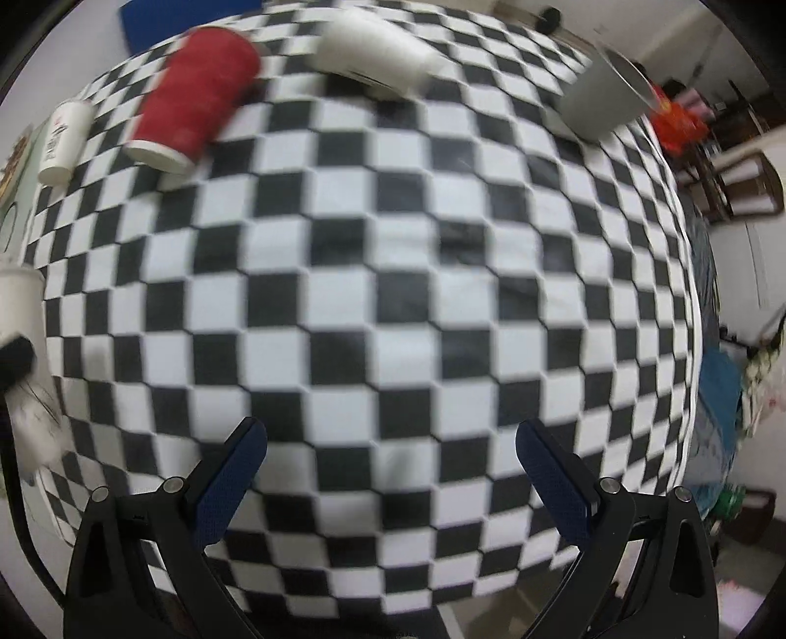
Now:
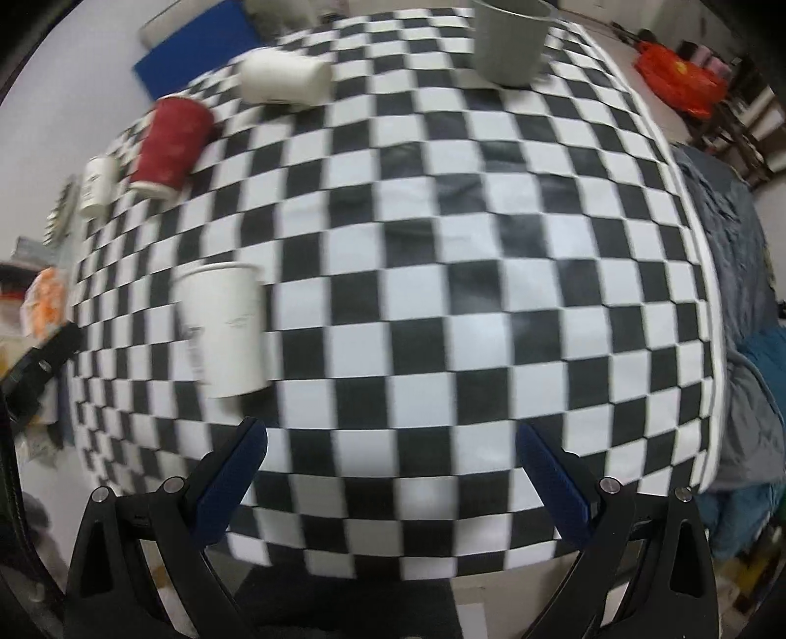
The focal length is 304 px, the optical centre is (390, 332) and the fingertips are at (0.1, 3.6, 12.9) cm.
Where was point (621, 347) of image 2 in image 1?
[642, 394]
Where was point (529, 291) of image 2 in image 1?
[598, 352]
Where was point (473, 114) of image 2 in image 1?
[564, 166]
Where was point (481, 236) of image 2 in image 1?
[573, 300]
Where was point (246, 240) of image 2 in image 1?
[319, 261]
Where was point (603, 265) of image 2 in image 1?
[640, 329]
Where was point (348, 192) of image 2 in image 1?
[456, 226]
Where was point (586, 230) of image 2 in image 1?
[634, 300]
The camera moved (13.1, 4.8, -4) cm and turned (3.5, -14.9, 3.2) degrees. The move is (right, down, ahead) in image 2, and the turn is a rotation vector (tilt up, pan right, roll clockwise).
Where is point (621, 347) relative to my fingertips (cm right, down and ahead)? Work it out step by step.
Same point in image 1: (642, 394)
Lens distortion: too large to triangulate
Estimated depth ~ 19.0 cm
Right of the camera ~ 18.4 cm
Down from the camera ~ 1.1 cm
From the fingertips = (right, down, depth) - fingertips = (18.4, 1.1, 19.0) - (0.1, 3.6, 12.9) = (18.3, -2.5, 6.1) cm
Between the fingers? no
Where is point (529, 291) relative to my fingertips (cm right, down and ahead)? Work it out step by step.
Same point in image 1: (598, 352)
Lens distortion: too large to triangulate
Estimated depth ~ 20.5 cm
Right of the camera ~ 10.2 cm
Down from the camera ~ -3.0 cm
From the fingertips = (right, down, depth) - fingertips = (10.2, -3.0, 20.5) - (0.1, 3.6, 12.9) = (10.1, -6.6, 7.6) cm
Between the fingers? no
